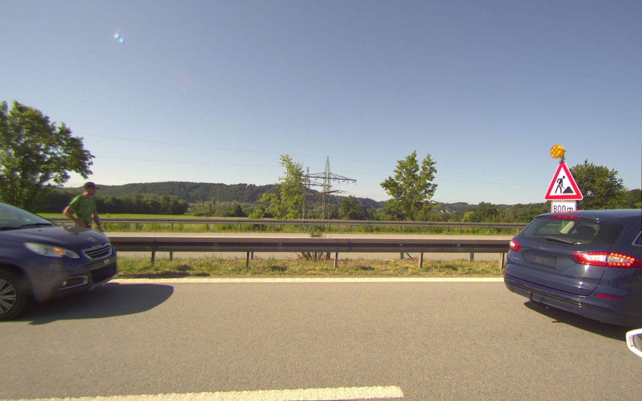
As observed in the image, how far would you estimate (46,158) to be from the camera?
23.4 meters

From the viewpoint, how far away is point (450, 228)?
2422 centimetres

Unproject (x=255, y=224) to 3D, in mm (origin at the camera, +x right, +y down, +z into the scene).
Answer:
(-4687, 1449, 22596)

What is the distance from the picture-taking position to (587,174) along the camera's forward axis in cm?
3366

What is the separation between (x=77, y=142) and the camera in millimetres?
24694

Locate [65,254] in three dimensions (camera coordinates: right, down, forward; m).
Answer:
(-3.42, 0.66, 4.36)

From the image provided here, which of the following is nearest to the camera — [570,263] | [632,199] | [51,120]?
[570,263]

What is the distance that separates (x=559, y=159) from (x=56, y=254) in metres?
10.8

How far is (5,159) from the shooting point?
75.7 ft

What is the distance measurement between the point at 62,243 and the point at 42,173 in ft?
85.2

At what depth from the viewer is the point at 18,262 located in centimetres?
395

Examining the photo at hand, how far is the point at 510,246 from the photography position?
4816 mm

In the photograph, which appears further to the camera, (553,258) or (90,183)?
(90,183)

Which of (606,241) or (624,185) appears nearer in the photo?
(606,241)

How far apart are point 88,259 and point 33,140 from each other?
25.1 m

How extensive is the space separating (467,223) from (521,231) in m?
18.0

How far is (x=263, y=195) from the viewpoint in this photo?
24.5 metres

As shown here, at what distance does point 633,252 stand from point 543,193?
6.19m

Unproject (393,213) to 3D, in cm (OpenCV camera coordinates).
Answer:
(604, 87, 2848)

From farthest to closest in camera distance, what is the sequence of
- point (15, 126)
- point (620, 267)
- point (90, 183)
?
1. point (15, 126)
2. point (90, 183)
3. point (620, 267)

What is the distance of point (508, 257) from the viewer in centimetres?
471

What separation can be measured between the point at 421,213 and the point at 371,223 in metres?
5.96

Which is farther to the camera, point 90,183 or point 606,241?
point 90,183
